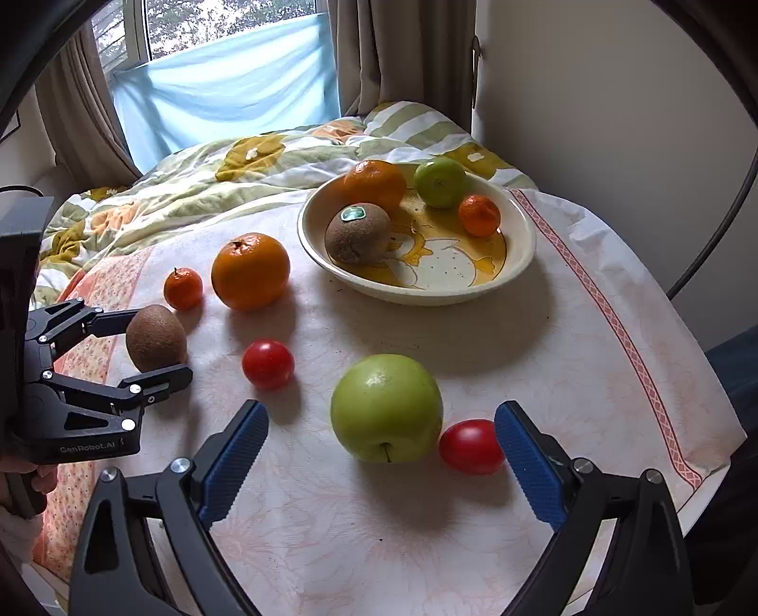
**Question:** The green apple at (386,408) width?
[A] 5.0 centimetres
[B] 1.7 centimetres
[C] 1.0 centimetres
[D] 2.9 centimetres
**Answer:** [A]

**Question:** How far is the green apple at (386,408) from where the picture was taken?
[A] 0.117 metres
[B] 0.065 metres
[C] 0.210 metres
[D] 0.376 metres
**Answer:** [A]

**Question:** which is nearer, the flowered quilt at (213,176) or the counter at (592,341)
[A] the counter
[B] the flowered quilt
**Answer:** [A]

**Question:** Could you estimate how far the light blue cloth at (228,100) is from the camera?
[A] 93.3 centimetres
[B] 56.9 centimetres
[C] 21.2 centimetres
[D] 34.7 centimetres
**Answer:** [A]

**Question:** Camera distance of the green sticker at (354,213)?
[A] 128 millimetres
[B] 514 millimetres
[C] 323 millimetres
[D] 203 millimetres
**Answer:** [D]

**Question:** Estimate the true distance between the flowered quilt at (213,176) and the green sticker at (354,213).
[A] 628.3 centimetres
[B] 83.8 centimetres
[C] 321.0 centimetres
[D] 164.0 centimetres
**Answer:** [B]

